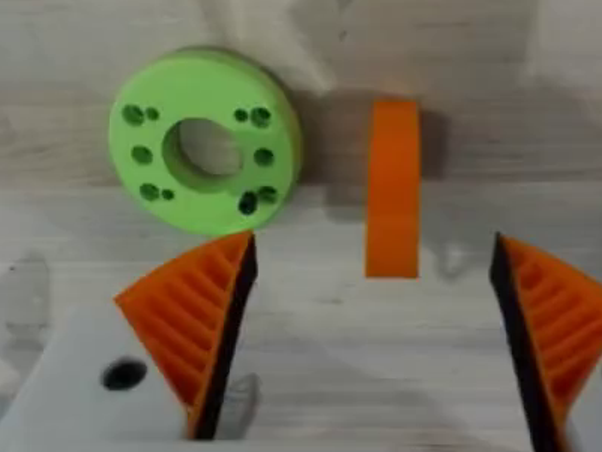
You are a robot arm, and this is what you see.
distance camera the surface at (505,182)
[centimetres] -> Roughly 26.7 centimetres.
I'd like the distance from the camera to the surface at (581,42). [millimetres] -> Roughly 230 millimetres.
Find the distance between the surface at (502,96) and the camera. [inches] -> Roughly 9.7 inches.
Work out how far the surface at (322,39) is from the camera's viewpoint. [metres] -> Roughly 0.246 metres.
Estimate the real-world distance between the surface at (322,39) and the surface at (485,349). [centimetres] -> Roughly 20.3 centimetres.
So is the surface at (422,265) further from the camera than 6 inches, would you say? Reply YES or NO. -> YES.
